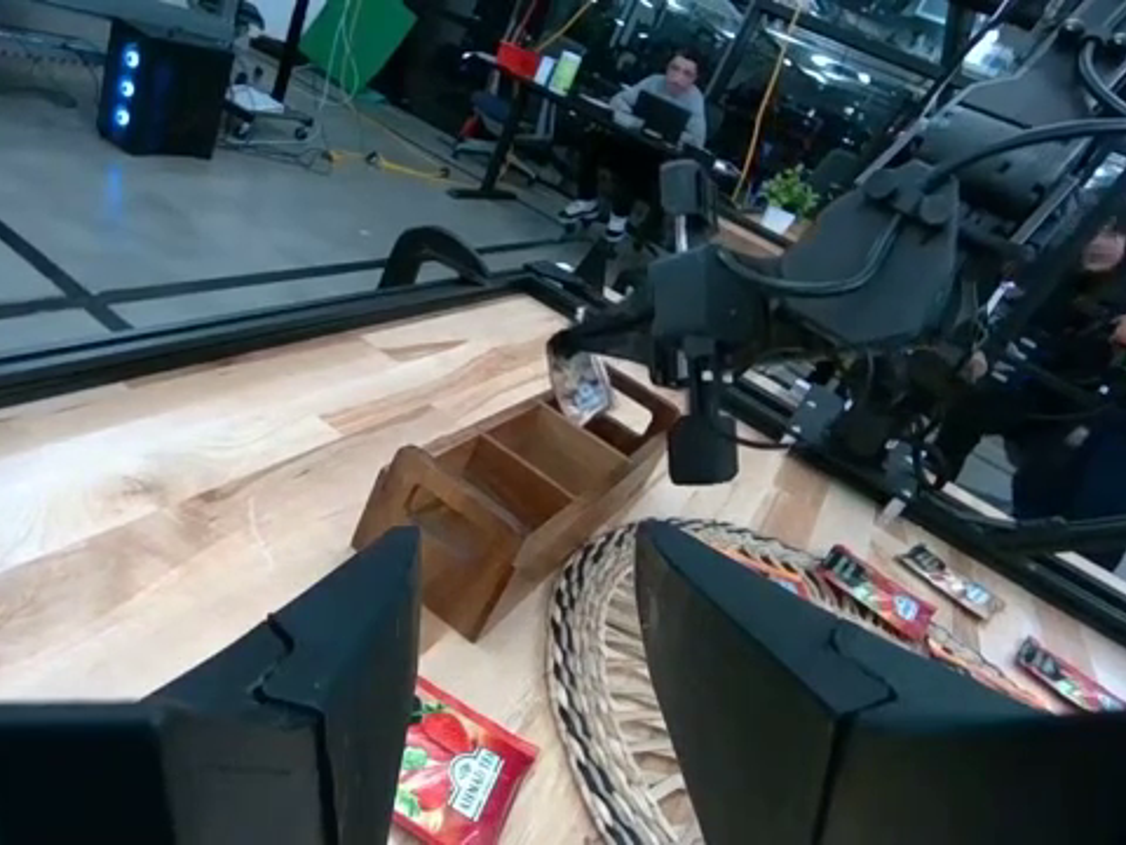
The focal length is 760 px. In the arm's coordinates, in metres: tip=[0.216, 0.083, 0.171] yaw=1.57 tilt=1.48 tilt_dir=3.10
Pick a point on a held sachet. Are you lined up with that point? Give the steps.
Held sachet: pixel (580, 383)
Spot straight below the gripper: below the picture
Gap right in the picture ≈ 0.107 m
Gap up in the picture ≈ 0.366 m
Picture right, in the arm's axes = (cos(yaw), sin(yaw)) = (cos(1.57), sin(1.57)) = (0.001, 1.000)
Picture up, in the arm's axes = (-sin(yaw), cos(yaw)) = (-1.000, 0.001)
Move = gap right * picture right + gap up * picture up = 0.107 * (0.001, 1.000) + 0.366 * (-1.000, 0.001) = (-0.366, 0.107) m
Goal = tip + move = (0.216, 0.083) + (-0.366, 0.107) = (-0.150, 0.190) m
Length of the move = sqrt((-0.366)^2 + 0.107^2) = 0.381 m
Lined up (within 0.02 m)? 0.381 >= 0.02, so no
